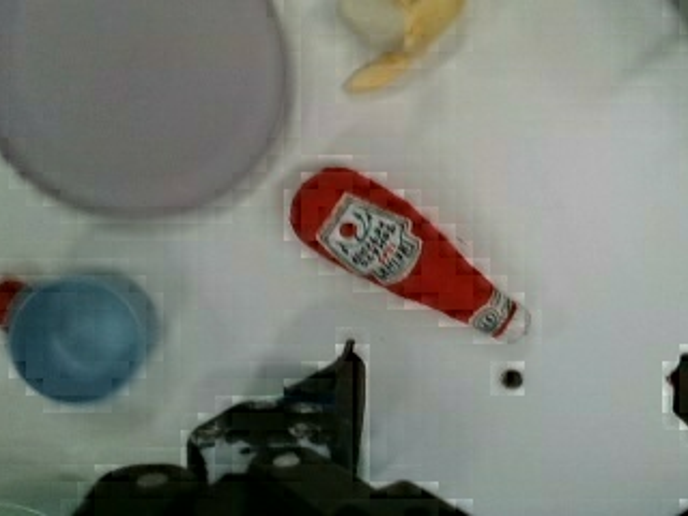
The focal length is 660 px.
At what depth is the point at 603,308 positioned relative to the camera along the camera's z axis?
525 millimetres

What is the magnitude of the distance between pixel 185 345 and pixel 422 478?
0.22m

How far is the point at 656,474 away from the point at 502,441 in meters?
0.12

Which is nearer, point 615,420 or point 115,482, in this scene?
point 115,482

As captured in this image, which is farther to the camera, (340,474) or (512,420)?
(512,420)

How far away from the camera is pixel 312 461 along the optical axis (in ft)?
0.34

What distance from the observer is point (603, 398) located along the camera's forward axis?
20.40 inches

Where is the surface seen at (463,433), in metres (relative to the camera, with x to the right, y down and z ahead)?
(0.095, 0.140, 0.526)

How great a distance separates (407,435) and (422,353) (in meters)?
0.07

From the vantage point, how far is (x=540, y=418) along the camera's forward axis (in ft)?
1.71

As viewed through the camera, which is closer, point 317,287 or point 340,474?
point 340,474

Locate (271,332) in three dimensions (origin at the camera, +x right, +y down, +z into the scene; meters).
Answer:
(-0.058, 0.060, 0.544)

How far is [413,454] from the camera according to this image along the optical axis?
52.9cm

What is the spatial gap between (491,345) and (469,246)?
82mm

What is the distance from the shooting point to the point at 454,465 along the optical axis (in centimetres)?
52.5

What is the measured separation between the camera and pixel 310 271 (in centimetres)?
54.3

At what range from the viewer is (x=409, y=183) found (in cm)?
53.3

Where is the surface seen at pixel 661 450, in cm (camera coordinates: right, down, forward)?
(25.0, 15.2, 51.1)

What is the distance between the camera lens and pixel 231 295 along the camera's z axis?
54.6 cm

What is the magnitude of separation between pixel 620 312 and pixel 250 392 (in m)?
0.30

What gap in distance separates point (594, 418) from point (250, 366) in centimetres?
27.8
